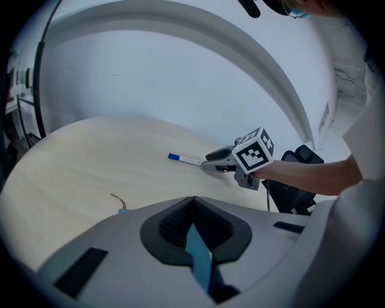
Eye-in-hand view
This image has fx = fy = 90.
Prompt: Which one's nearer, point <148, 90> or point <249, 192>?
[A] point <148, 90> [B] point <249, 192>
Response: B

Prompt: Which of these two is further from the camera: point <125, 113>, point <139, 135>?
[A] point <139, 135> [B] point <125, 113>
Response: B

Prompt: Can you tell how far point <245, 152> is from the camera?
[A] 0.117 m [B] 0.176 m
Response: B

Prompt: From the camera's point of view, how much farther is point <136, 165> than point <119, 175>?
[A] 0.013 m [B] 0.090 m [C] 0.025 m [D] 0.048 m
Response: D

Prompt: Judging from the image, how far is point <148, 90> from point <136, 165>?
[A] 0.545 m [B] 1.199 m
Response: A

